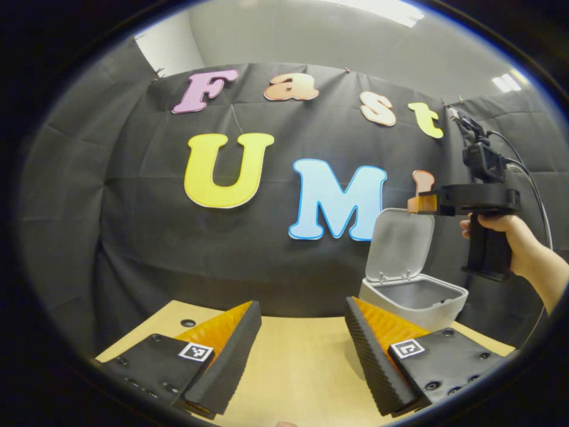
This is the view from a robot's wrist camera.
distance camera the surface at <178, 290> 65.7 centimetres
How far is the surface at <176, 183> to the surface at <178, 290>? 50.7 centimetres
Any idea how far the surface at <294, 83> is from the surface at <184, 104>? 57.2 centimetres
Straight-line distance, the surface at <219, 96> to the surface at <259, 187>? 58.7 centimetres
